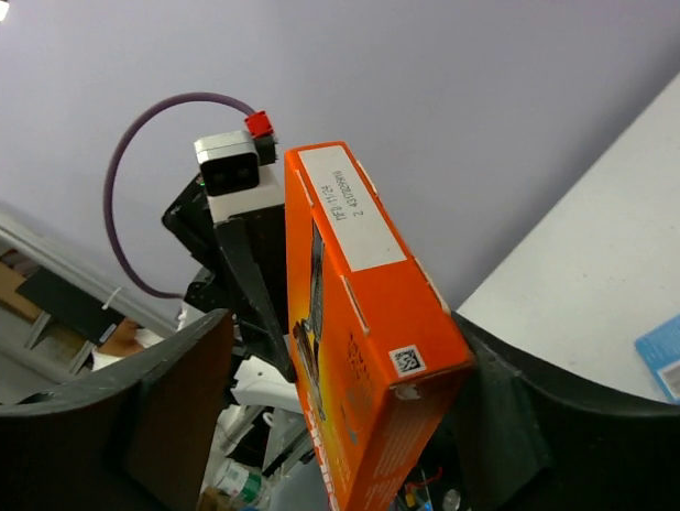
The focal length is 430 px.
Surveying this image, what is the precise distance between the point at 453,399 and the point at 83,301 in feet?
3.580

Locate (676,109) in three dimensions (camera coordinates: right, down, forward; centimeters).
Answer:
(50.0, -21.7, 64.3)

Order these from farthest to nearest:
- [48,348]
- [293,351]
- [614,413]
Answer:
[48,348] → [293,351] → [614,413]

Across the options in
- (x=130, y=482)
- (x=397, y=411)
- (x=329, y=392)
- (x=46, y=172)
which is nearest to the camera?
(x=130, y=482)

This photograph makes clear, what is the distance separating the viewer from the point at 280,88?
0.719m

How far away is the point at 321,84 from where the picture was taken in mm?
718

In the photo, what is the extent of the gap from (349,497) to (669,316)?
459 millimetres

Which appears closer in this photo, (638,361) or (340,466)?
(340,466)

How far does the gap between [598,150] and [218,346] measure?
2.737 ft

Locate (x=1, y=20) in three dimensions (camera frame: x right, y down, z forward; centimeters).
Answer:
(-54.0, -37.5, 67.7)

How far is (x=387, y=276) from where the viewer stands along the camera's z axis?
0.393ft

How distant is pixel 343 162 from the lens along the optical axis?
5.98 inches

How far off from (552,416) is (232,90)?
2.463 ft

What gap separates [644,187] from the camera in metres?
0.601

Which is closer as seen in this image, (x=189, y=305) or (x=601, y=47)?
(x=189, y=305)

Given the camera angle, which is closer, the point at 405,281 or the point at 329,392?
the point at 405,281

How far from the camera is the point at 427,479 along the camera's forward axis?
23.34 inches

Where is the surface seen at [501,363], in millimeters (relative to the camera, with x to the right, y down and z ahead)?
(33, 22, 90)

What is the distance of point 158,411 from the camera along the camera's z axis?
0.086 metres

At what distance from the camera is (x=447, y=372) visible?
10.3cm

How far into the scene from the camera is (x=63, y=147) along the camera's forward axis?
748mm

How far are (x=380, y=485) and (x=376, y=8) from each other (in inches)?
27.83

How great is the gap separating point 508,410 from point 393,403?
0.101 feet
